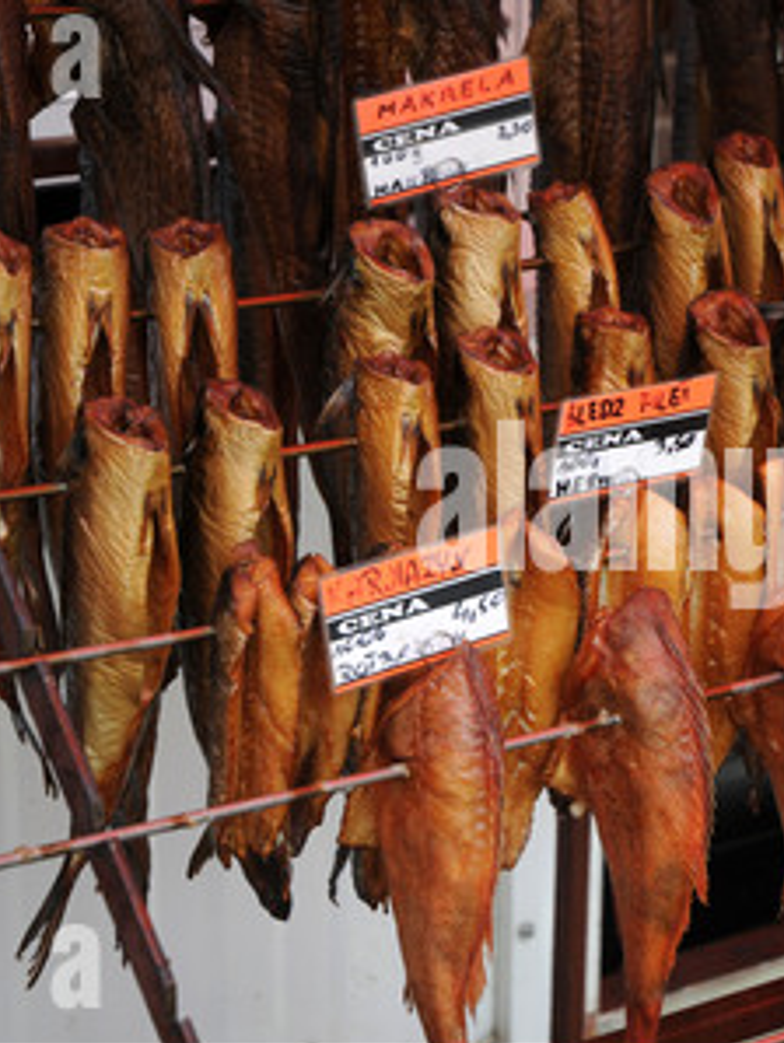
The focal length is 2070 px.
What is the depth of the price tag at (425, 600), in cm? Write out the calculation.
Edges: (323, 635), (508, 582)
Actual span ≈ 18.9 cm
Span in pixels = √((508 - 323)² + (635 - 582)²) = 192 px
Distance = focal length · actual span / span in pixels = 2070 · 18.9 / 192 = 203.8 cm
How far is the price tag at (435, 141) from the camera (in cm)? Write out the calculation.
Edges: (358, 156), (535, 109)
Actual span ≈ 20.7 cm
Span in pixels = √((535 - 358)² + (156 - 109)²) = 183 px
Distance = focal length · actual span / span in pixels = 2070 · 20.7 / 183 = 234.1 cm
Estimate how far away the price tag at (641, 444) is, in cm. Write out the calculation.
Edges: (552, 453), (709, 425)
Actual span ≈ 17.0 cm
Span in pixels = √((709 - 552)² + (453 - 425)²) = 159 px
Distance = focal length · actual span / span in pixels = 2070 · 17.0 / 159 = 221.3 cm
